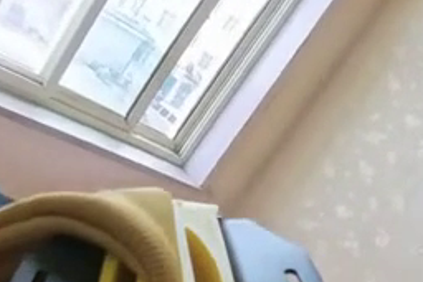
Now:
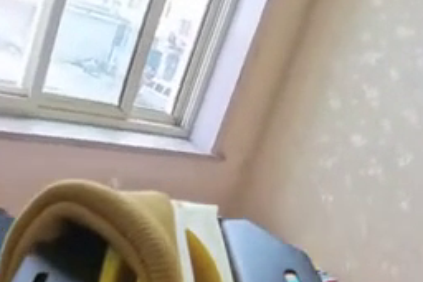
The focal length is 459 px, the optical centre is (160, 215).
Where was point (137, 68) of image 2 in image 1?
[153, 88]
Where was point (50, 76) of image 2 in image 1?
[68, 72]
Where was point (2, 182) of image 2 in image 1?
out of view
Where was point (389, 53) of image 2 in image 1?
[393, 137]
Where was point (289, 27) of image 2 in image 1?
[306, 88]
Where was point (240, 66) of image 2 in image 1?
[249, 113]
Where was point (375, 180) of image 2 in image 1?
[349, 253]
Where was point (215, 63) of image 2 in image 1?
[227, 104]
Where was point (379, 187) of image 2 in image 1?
[351, 260]
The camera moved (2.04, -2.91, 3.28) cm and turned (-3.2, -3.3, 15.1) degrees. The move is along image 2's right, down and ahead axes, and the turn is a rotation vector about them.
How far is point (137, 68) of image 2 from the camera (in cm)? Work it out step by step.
Same point in image 1: (153, 88)
Lens distortion: too large to triangulate
Depth by eye ≈ 237.6 cm
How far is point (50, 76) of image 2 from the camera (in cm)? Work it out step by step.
Same point in image 1: (68, 72)
Lens distortion: too large to triangulate
Depth by eye ≈ 214.1 cm
